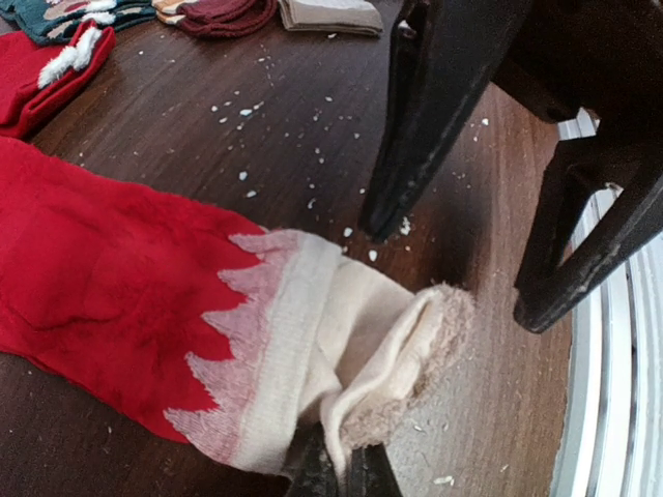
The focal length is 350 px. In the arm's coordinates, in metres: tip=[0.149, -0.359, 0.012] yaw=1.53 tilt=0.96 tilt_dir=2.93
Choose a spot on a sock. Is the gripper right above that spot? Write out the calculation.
Sock: pixel (222, 330)
Where the gripper would land: (343, 436)
Gap right in the image ≈ -0.036 m
Gap up in the image ≈ 0.027 m
Image right, in the arm's axes = (cos(yaw), sin(yaw)) = (cos(1.53), sin(1.53)) = (0.041, 0.999)
Image up, in the arm's axes = (-sin(yaw), cos(yaw)) = (-0.999, 0.041)
Move = gap right * image right + gap up * image up = -0.036 * (0.041, 0.999) + 0.027 * (-0.999, 0.041) = (-0.028, -0.035) m
Goal = tip + move = (0.149, -0.359) + (-0.028, -0.035) = (0.121, -0.394) m
Distance to move = sqrt((-0.028)^2 + (-0.035)^2) = 0.045 m
Lined up (within 0.02 m)? 0.045 >= 0.02, so no
